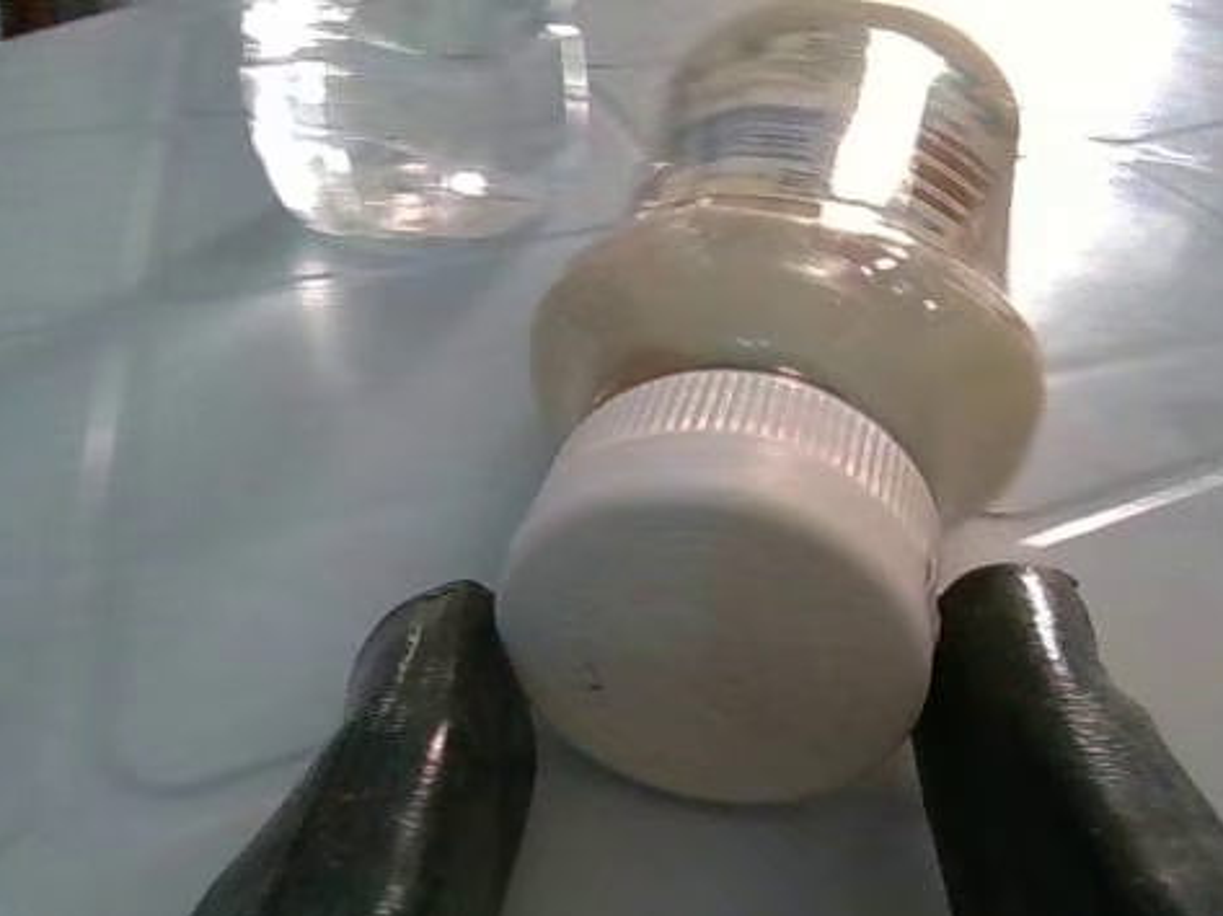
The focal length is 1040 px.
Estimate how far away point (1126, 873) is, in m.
0.061
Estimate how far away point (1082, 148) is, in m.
0.244
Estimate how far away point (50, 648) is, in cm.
11.4
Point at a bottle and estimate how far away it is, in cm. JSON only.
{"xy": [792, 363], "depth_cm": 9.9}
